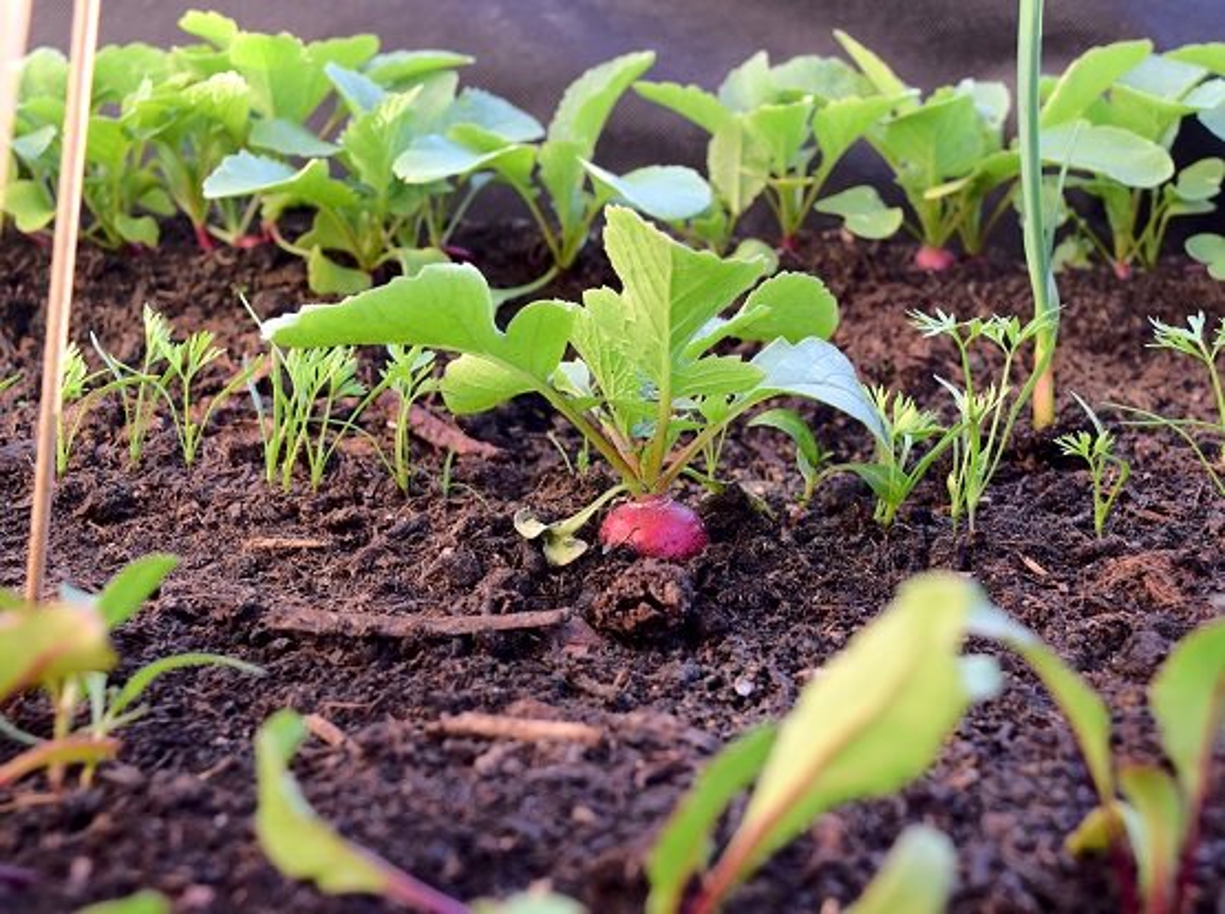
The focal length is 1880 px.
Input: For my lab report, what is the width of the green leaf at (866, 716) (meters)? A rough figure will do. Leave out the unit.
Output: 0.02
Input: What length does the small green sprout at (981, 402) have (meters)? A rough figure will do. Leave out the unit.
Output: 0.06
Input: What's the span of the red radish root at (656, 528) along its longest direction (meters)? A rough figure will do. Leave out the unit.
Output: 0.03
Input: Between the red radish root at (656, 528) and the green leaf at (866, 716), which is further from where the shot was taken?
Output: red radish root
